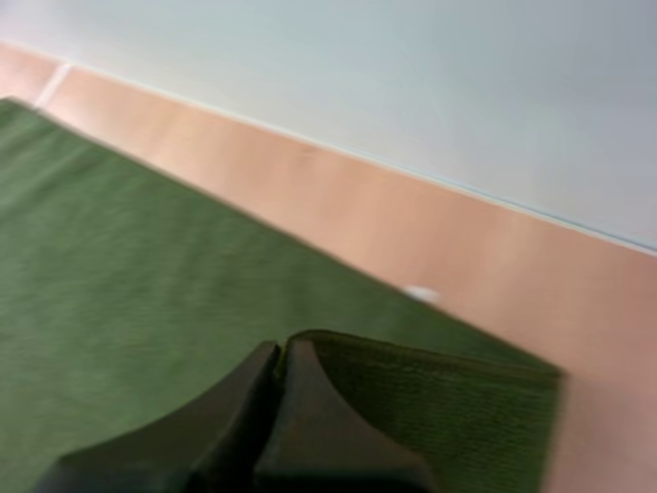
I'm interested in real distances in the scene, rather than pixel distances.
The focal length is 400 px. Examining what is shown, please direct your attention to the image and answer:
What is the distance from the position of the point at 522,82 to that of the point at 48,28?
1.567ft

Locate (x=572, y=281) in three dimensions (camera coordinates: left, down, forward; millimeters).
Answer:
(-111, 15, 183)

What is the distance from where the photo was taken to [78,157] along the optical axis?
364mm

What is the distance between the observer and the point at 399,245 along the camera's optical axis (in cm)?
22.1

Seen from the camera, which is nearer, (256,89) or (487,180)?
(487,180)

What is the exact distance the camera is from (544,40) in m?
0.173

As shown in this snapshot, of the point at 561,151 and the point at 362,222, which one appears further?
the point at 362,222

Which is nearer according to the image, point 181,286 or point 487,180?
point 487,180

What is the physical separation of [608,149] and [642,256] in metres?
0.050

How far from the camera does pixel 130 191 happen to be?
320 millimetres

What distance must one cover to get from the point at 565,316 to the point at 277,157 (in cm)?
19.8

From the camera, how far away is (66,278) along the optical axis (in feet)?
1.049

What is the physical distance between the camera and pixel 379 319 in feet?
0.691

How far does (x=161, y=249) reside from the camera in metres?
0.288

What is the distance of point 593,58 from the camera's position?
0.167 metres

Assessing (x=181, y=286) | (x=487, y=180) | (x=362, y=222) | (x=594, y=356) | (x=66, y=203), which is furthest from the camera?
(x=66, y=203)

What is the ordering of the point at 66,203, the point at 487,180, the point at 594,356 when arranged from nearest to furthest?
1. the point at 594,356
2. the point at 487,180
3. the point at 66,203

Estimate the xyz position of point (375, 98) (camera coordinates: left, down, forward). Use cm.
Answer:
(-2.4, -8.8, 22.9)

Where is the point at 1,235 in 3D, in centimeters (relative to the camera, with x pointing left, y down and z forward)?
(31.5, -1.4, 37.4)

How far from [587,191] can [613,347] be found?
0.070m

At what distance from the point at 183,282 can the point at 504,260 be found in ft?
0.663

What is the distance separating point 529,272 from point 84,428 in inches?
11.63

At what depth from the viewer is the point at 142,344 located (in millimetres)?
269
